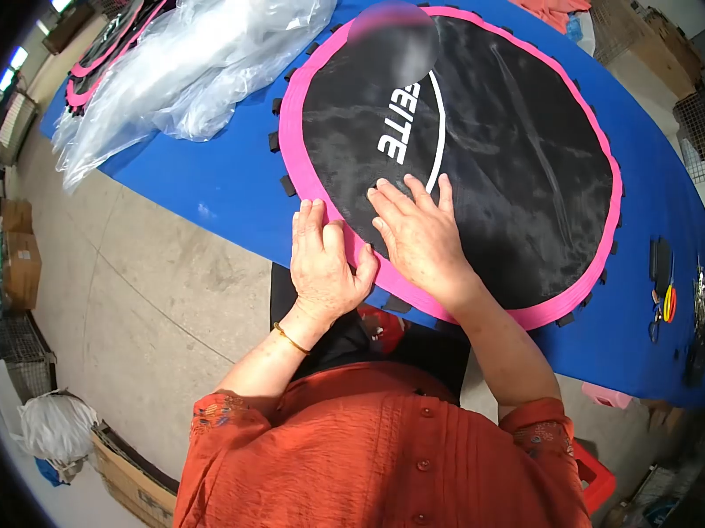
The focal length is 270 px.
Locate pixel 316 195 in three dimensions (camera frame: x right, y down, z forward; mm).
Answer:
(-52, -98, 380)

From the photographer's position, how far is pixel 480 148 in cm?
38.7

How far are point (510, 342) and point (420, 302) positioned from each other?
0.447 ft

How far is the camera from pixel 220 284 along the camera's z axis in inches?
43.60

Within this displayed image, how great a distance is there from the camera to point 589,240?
0.38 metres

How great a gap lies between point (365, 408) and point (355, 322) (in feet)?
1.13

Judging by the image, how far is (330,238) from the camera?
0.33 meters

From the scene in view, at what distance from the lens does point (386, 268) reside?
0.38 meters

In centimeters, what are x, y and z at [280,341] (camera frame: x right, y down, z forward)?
(-9.7, 10.3, 34.7)

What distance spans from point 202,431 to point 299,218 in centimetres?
30.9

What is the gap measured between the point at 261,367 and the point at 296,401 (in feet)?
0.35

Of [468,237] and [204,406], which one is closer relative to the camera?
[204,406]

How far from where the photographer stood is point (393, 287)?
0.38 meters

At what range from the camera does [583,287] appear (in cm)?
35.9

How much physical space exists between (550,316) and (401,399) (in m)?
0.29

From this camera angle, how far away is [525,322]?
0.35 m

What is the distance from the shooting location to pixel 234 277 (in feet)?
3.66

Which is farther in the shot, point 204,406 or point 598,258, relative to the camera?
point 598,258

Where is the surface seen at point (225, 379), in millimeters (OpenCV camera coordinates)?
(-183, 162, 330)

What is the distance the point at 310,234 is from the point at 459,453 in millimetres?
302
